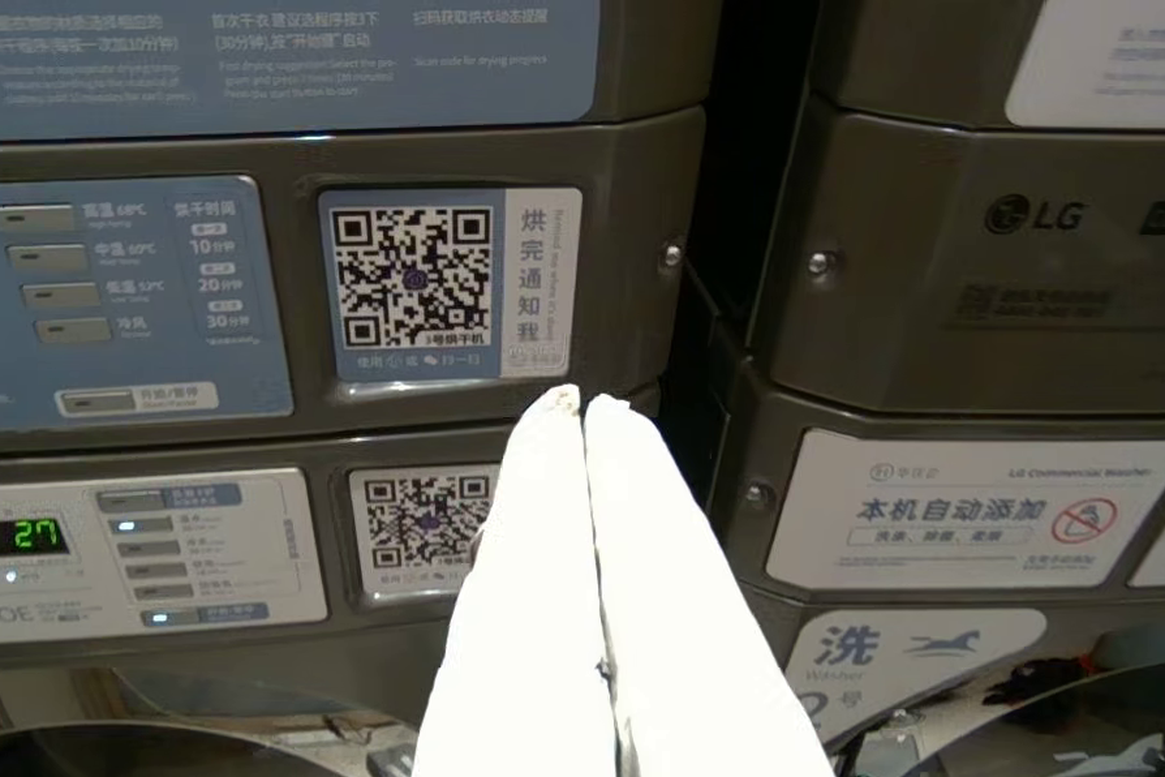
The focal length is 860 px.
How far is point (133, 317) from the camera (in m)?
0.331
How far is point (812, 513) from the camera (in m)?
0.448
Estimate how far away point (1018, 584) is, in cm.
48.3
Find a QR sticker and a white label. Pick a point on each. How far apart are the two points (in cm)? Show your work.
QR sticker: pixel (418, 506), depth ≈ 42.1 cm
White label: pixel (911, 513), depth ≈ 44.4 cm
Difference across the image ≈ 25.3 cm
Depth difference = 44.4 − 42.1 = 2.3 cm
Total distance = √(difference across the image² + depth difference²) = √(25.3² + 2.3²) = 25.4 cm
